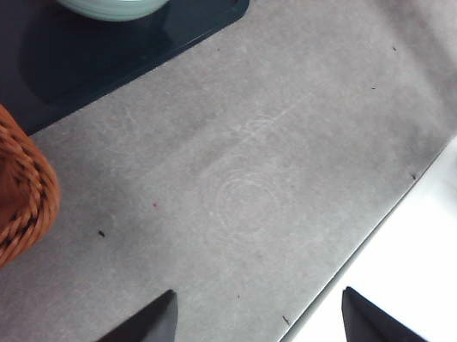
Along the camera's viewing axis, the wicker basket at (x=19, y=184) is 21.5 centimeters out.
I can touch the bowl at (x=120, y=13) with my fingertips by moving 10.5 centimeters to the left, 10.3 centimeters up and 21.6 centimeters forward.
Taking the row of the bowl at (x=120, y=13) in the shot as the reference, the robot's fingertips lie below it.
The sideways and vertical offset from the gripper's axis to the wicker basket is 13.4 centimeters to the left and 0.7 centimeters up.
